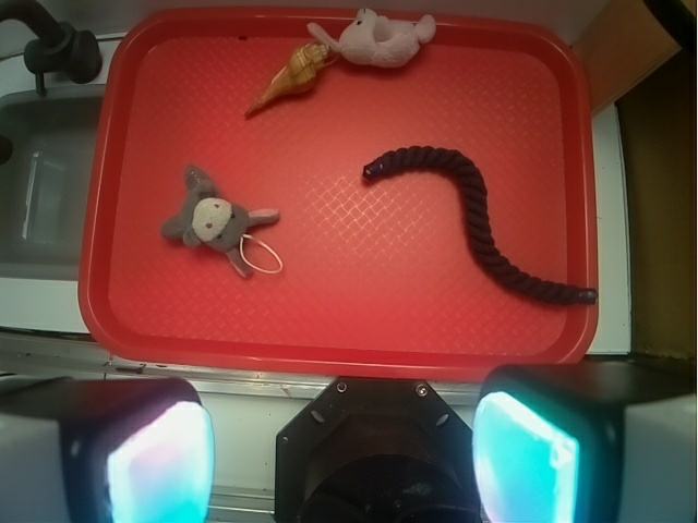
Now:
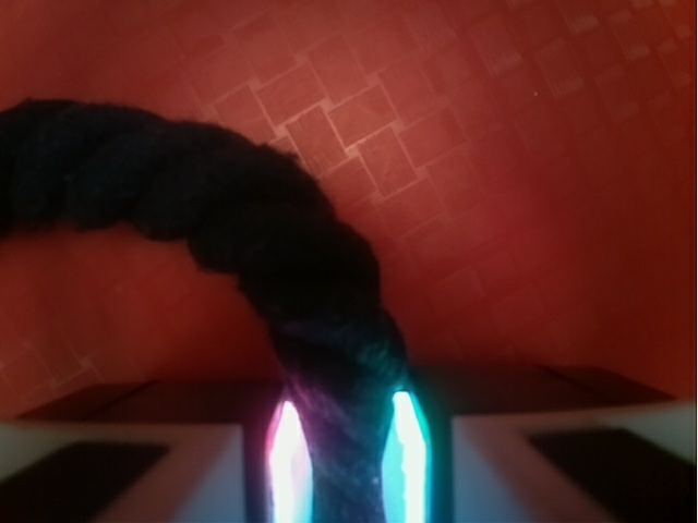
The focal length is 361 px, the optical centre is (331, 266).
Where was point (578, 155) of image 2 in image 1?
[505, 142]
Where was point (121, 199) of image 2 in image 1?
[431, 163]
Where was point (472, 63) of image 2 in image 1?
[480, 131]
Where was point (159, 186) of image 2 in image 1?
[437, 160]
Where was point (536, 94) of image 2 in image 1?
[493, 134]
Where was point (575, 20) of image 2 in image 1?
[497, 118]
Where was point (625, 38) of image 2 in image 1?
[508, 118]
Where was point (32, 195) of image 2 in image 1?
[414, 166]
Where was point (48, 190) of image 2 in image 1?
[417, 165]
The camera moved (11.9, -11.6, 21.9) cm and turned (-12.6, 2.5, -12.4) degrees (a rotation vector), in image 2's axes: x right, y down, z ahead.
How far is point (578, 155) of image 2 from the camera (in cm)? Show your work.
Same point in image 1: (505, 142)
Lens distortion: too large to triangulate
Depth ≈ 5.7 cm
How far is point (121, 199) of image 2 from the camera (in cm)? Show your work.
Same point in image 1: (431, 163)
Lens distortion: small
Without the rotation = (431, 163) rotated by (12.6, -2.5, 12.4) degrees = (452, 98)
Disparity in x = 452 − 121 = 331 px
Pixels from centre = 452 − 331 = 121 px
Depth = (focal length × move right − pixels from centre × move ahead) / disparity = (361 × 11.9 − 121 × 21.9) / 331 = (4295.9 − 2649.9) / 331 = 1646 / 331 = 5.0 cm
